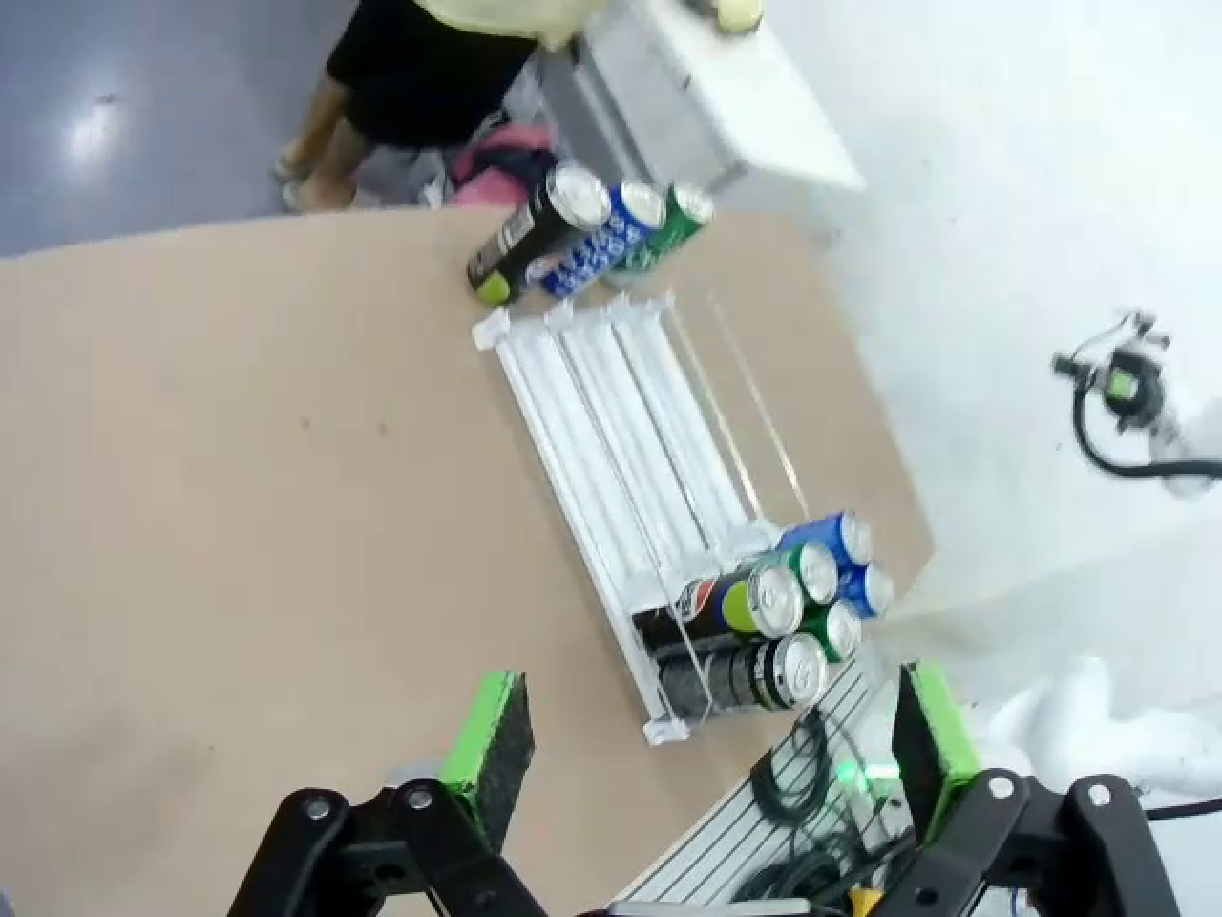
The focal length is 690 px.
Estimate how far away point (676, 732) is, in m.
0.545
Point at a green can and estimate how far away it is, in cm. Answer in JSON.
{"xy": [690, 209], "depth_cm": 60.2}
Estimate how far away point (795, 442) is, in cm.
84.0
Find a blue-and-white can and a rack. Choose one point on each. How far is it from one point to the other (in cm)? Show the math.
Blue-and-white can: pixel (842, 533), depth ≈ 58.1 cm
Rack: pixel (659, 514), depth ≈ 63.2 cm
Gap in the image plane ≈ 15.9 cm
Depth gap = 63.2 − 58.1 = 5.1 cm
Distance = √(gap in the image plane² + depth gap²) = √(15.9² + 5.1²) = 16.7 cm
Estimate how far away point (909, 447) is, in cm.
192.5
